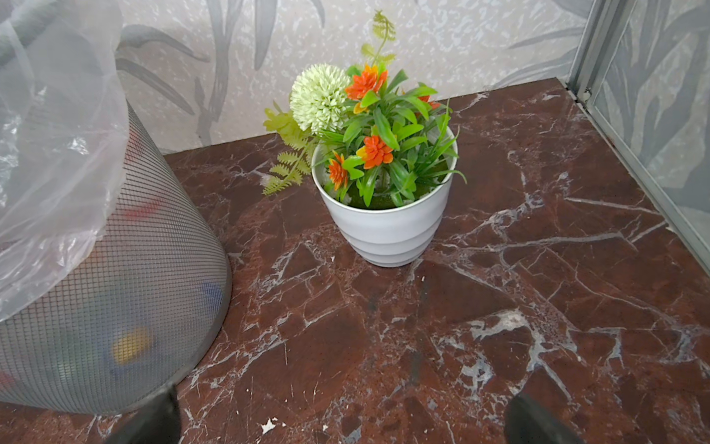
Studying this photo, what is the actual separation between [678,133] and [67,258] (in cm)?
58.2

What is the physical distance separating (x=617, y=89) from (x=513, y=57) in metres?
0.141

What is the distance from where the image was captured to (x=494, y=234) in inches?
14.74

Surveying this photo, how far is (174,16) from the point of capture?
43.4 cm

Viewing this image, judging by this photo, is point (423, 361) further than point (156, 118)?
No

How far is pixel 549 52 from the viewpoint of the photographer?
0.503m

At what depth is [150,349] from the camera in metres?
0.287

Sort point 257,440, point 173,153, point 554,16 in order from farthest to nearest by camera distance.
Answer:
point 173,153 → point 554,16 → point 257,440

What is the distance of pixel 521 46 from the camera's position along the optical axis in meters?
0.493

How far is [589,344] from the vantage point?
30.0cm

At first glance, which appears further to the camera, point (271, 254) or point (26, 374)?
point (271, 254)

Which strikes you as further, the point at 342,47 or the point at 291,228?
the point at 342,47

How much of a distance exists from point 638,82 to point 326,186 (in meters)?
0.430

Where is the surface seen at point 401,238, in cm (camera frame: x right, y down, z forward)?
(4.0, 1.3, 30.2)

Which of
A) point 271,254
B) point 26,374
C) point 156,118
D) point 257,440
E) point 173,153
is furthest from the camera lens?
point 173,153

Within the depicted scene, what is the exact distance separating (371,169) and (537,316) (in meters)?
0.200

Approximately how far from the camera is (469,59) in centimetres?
50.4

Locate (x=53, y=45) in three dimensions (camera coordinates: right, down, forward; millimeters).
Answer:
(-153, -84, 162)

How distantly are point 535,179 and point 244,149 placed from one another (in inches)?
16.25

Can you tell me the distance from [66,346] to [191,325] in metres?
0.101

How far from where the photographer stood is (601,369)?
0.948ft

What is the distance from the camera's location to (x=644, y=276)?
32.6 cm

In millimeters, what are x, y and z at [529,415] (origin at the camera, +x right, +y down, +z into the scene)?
(42, 44, 85)
